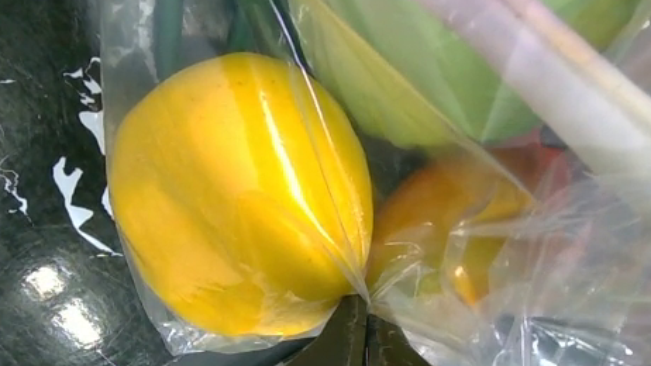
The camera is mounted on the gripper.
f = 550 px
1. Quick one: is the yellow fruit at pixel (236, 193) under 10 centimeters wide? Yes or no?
yes
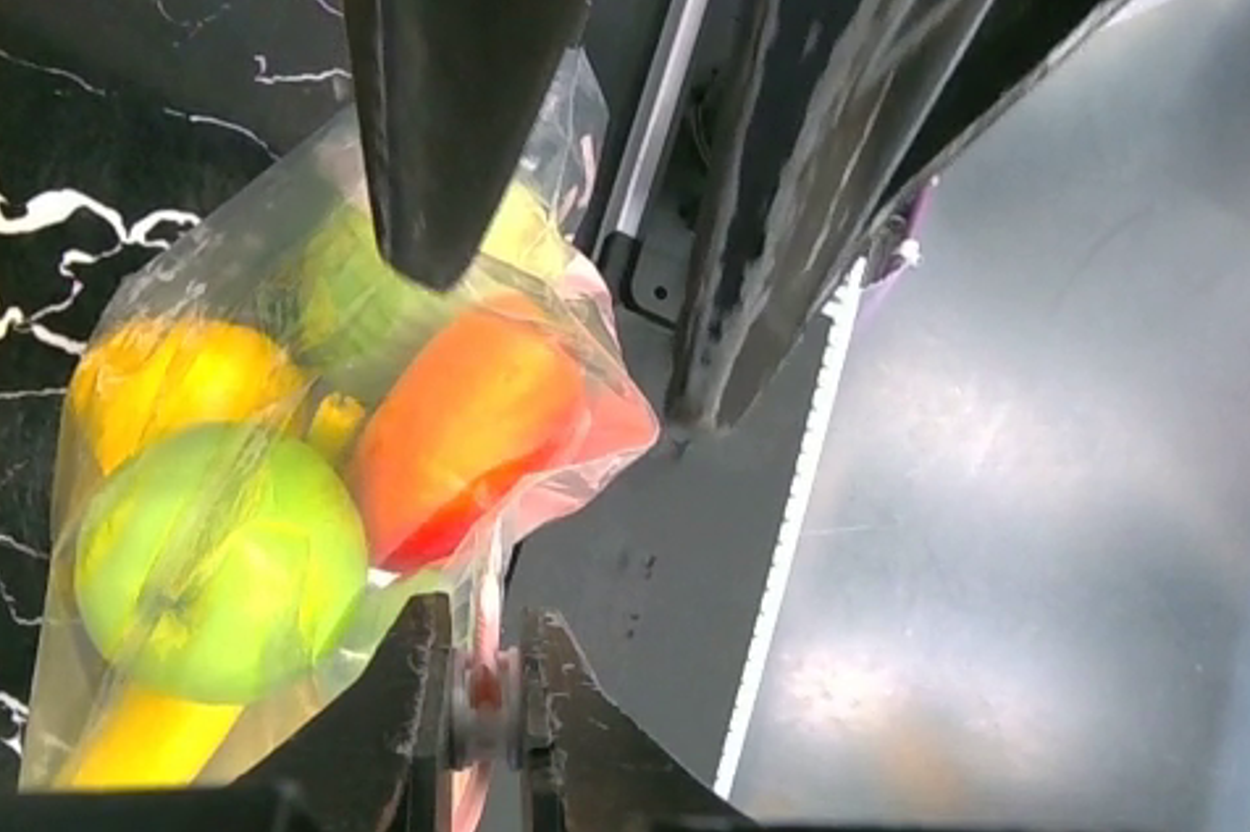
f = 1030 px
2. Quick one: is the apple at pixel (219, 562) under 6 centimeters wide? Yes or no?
no
